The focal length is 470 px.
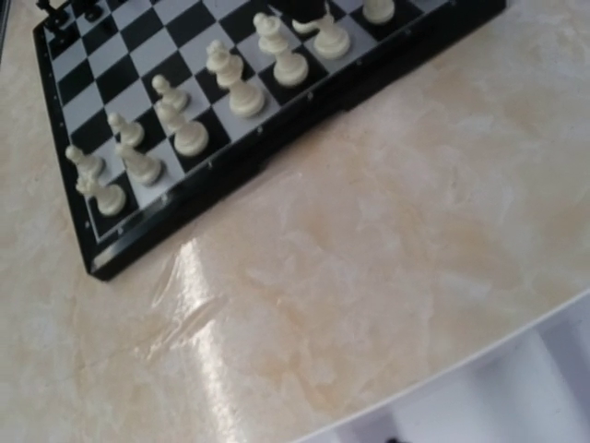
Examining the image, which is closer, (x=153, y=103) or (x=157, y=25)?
(x=153, y=103)

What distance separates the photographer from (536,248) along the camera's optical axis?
19.2 cm

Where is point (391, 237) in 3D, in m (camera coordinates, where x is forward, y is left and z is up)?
(0.217, -0.047, -0.007)

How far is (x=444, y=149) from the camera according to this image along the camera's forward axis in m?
0.224

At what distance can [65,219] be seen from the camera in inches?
11.68

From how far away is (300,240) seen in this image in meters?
0.232

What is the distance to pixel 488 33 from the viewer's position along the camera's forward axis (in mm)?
240

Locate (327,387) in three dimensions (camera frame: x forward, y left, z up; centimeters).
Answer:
(20.1, -1.6, -7.3)

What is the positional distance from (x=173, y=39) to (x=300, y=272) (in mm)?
186

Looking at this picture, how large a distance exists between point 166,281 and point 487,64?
0.209 metres

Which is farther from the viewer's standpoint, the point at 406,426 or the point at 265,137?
the point at 265,137

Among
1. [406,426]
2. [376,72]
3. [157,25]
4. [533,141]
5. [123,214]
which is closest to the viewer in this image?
[406,426]

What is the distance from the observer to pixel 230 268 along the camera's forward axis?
0.240 meters

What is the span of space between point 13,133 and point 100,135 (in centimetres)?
13.3

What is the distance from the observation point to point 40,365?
26.0cm

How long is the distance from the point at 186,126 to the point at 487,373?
0.189 m

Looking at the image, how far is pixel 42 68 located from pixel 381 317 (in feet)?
1.097

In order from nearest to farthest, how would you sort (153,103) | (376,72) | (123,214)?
(376,72), (123,214), (153,103)

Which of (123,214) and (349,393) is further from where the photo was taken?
(123,214)

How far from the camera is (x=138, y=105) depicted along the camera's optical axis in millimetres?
287

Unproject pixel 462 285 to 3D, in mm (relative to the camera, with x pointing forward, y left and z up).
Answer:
(198, -75, -28)

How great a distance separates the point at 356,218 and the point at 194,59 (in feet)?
0.488

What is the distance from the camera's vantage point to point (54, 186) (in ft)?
1.027
